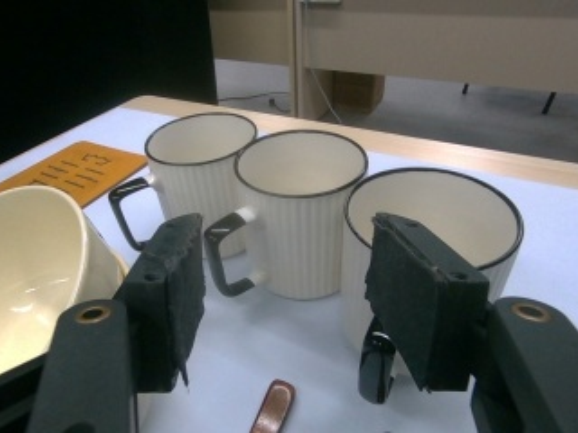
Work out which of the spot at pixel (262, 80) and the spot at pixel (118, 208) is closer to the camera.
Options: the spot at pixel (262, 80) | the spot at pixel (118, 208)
the spot at pixel (118, 208)

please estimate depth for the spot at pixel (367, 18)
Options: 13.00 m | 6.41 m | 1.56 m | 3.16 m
1.56 m

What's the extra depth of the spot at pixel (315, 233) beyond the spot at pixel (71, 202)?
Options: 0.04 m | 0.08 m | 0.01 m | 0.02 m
0.08 m

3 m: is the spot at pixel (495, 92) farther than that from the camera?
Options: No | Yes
No

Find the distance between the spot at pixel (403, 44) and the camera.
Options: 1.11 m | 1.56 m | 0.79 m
1.56 m

